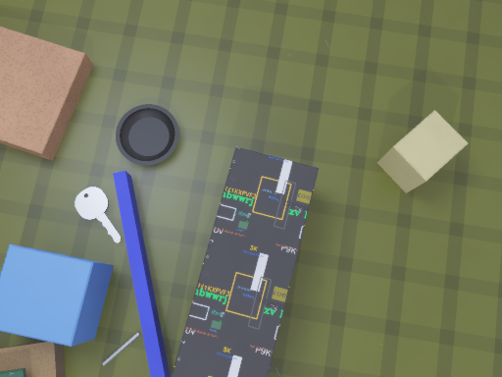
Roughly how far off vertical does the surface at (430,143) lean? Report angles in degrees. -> 90 deg
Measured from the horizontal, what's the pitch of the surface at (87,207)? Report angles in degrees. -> 0 deg
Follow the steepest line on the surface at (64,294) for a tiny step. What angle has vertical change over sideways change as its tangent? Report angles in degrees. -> 0 deg
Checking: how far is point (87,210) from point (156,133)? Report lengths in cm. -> 9.0 centimetres
